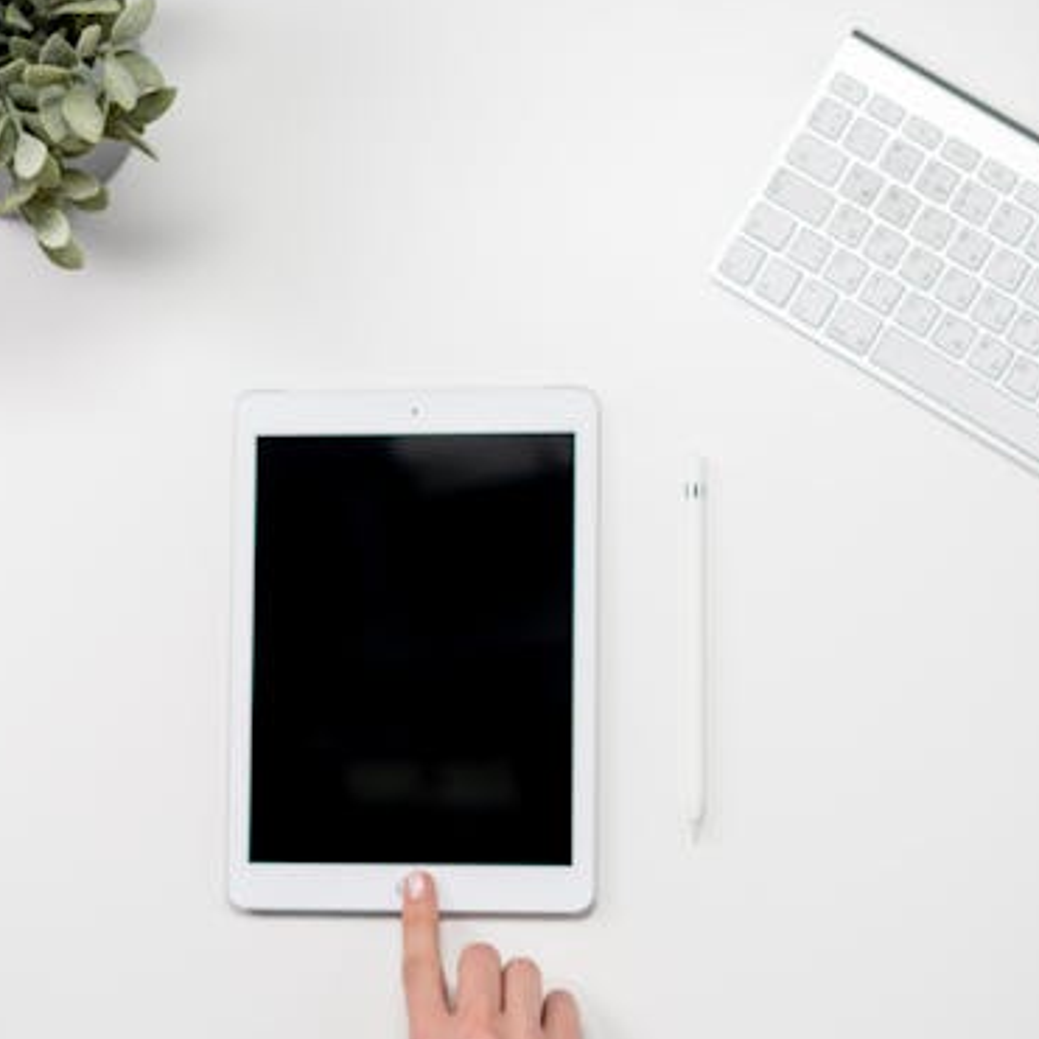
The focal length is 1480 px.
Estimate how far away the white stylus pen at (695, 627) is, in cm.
81.6
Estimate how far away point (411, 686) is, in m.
0.82
